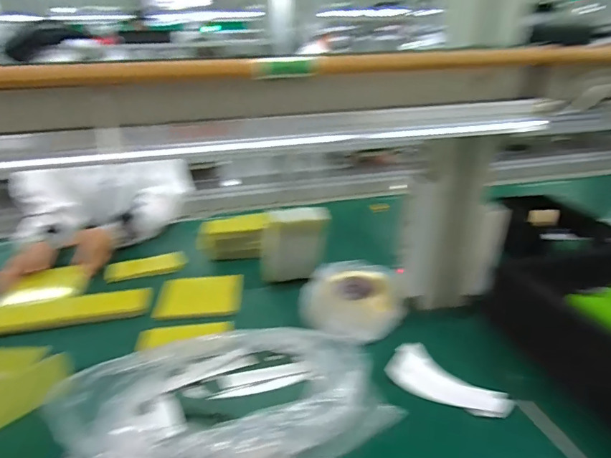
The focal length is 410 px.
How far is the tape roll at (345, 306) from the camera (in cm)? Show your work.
Edges: (298, 301), (404, 301)
True span ~ 19.3 cm
Apparent span = 404 - 298 = 106 px
Distance from the camera = focal length * true span / apparent span = 410 * 19.3 / 106 = 74.7 cm
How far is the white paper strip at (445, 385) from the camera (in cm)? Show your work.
Edges: (395, 351), (507, 417)
True span ~ 19.1 cm
Apparent span = sqrt((507 - 395)**2 + (417 - 351)**2) = 130 px
Distance from the camera = focal length * true span / apparent span = 410 * 19.1 / 130 = 60.2 cm
